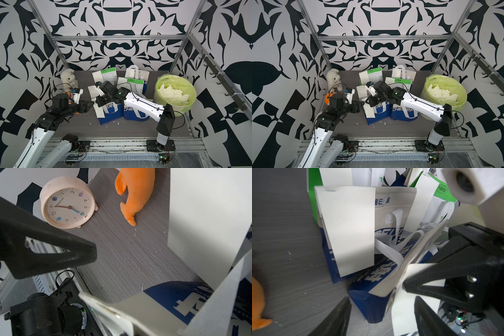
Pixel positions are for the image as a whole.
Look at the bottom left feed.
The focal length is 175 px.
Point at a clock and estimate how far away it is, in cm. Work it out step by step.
Location: (68, 202)
Edge pixels: (41, 211), (92, 193)
Span in pixels = √((92 − 41)² + (211 − 193)²) = 54 px
Real span ≈ 12.1 cm
Depth = focal length × real span / span in pixels = 175 × 12.1 / 54 = 39.2 cm
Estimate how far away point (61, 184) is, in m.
0.369
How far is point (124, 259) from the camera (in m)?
0.395
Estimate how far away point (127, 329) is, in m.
0.090
